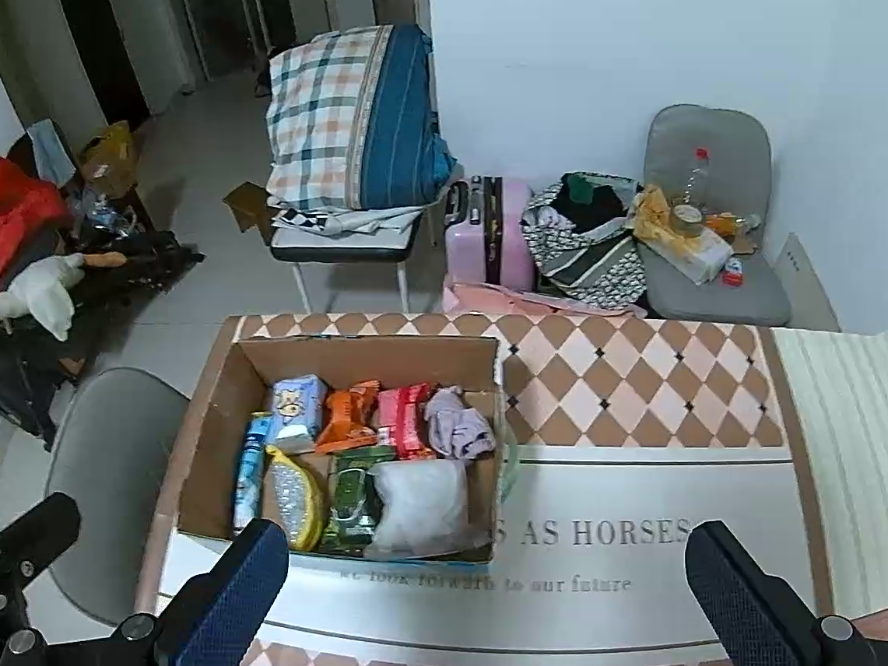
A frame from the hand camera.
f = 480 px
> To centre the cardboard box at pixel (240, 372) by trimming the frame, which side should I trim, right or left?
right
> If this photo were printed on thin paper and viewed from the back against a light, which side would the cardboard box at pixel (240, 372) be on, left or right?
right
